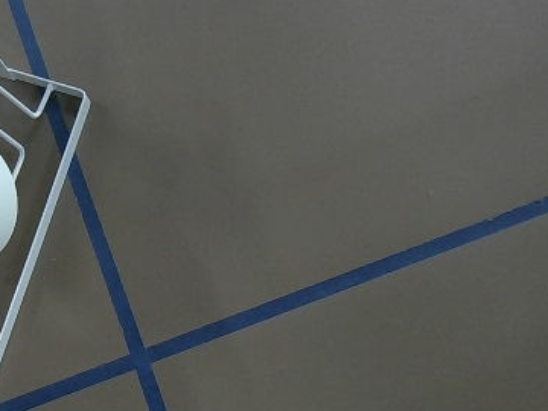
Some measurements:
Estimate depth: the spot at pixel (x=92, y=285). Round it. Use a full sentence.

The z-distance from the camera to the spot at pixel (x=92, y=285) is 17 inches.

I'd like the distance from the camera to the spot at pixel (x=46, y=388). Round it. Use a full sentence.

The spot at pixel (x=46, y=388) is at a depth of 17 inches.

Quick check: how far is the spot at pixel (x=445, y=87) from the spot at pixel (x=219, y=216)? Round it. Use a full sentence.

Going straight from the spot at pixel (x=445, y=87) to the spot at pixel (x=219, y=216) covers 7 inches.

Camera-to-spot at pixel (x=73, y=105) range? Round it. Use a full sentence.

The estimated depth of the spot at pixel (x=73, y=105) from the camera is 18 inches.

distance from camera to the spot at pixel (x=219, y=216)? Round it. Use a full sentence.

The spot at pixel (x=219, y=216) lies at roughly 18 inches from the camera.

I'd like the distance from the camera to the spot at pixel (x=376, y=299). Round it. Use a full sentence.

The camera is separated from the spot at pixel (x=376, y=299) by 17 inches.

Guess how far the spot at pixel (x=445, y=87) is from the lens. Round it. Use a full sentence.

The distance from the camera to the spot at pixel (x=445, y=87) is 19 inches.

